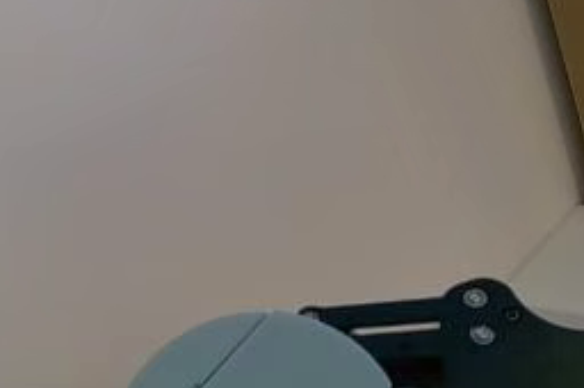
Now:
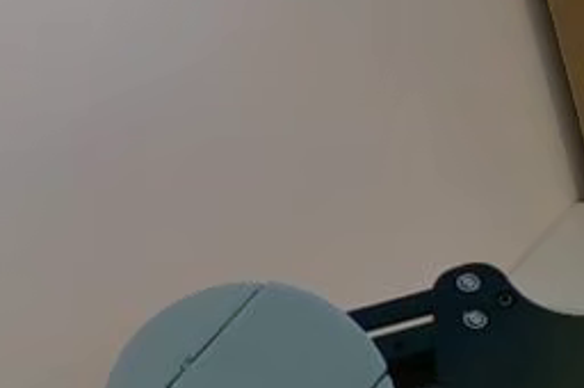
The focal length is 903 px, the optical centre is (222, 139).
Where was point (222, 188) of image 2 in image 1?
[226, 194]
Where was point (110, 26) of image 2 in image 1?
[113, 32]
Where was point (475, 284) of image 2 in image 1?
[482, 299]
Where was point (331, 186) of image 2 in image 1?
[335, 191]
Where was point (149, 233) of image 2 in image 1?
[153, 240]
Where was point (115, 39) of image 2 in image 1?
[118, 46]
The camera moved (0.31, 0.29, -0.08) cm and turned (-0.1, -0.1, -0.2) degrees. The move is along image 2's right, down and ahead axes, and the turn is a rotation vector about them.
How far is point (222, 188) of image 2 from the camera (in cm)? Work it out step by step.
In image 1: (226, 194)
Lens distortion: small
Without the rotation = (226, 194) rotated by (0.1, 0.1, 0.2) degrees = (227, 192)
Disparity in x = 227 - 222 = 5 px, too small to triangulate
Depth by eye ~ 58.5 cm
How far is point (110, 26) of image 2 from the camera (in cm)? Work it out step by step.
In image 1: (113, 32)
Lens distortion: small
Without the rotation = (113, 32) rotated by (0.1, 0.1, 0.2) degrees = (115, 30)
Disparity in x = 115 - 110 = 5 px, too small to triangulate
Depth by eye ~ 53.4 cm
